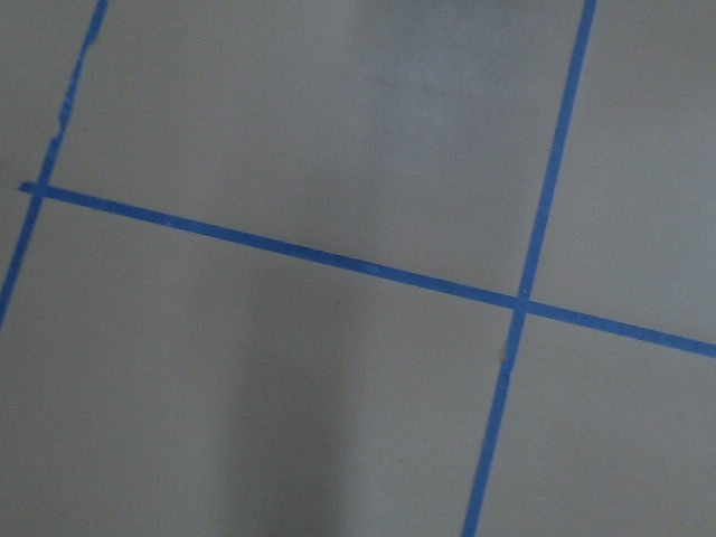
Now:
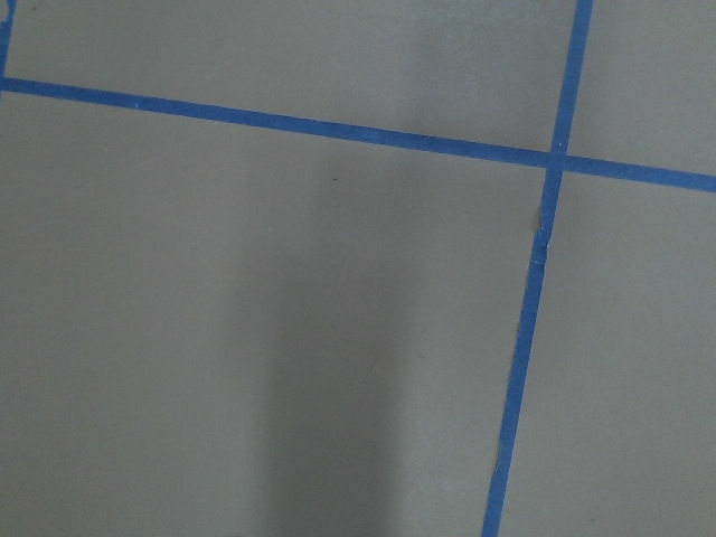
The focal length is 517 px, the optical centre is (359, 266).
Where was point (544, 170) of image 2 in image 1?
[511, 311]
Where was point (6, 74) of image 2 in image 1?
[50, 183]
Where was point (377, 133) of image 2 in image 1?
[377, 268]
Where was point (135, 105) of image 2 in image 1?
[169, 223]
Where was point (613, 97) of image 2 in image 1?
[568, 257]
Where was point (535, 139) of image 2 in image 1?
[505, 285]
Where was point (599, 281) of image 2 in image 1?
[551, 406]
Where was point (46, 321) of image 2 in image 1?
[65, 409]
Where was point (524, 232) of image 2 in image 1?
[493, 361]
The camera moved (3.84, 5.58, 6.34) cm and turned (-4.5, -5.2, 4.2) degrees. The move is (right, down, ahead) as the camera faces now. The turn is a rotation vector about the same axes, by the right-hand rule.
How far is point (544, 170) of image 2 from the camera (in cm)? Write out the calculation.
Match in image 1: (511, 311)
Lens distortion: small
Corrected for the turn = (511, 311) rotated by (4.5, 5.2, -4.2) degrees = (564, 258)
Disparity in y = 258 - 170 = 88 px
Pixels from centre = 258 - 266 = -8 px
Depth = (focal length * move down - pixels from centre * move ahead) / disparity = (517 * 5.58 - (-8) * 6.34) / 88 = (2884.86 - (-50.72)) / 88 = 2935.58 / 88 = 33.4 cm
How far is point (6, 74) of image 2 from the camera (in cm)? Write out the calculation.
Match in image 1: (50, 183)
Lens distortion: small
Corrected for the turn = (50, 183) rotated by (4.5, 5.2, -4.2) degrees = (100, 166)
Disparity in x = 100 - 6 = 94 px
Pixels from centre = 100 - 359 = -259 px
Depth = (focal length * move right - pixels from centre * move ahead) / disparity = (517 * 3.84 - (-259) * 6.34) / 94 = (1985.28 - (-1642.06)) / 94 = 3627.34 / 94 = 38.6 cm
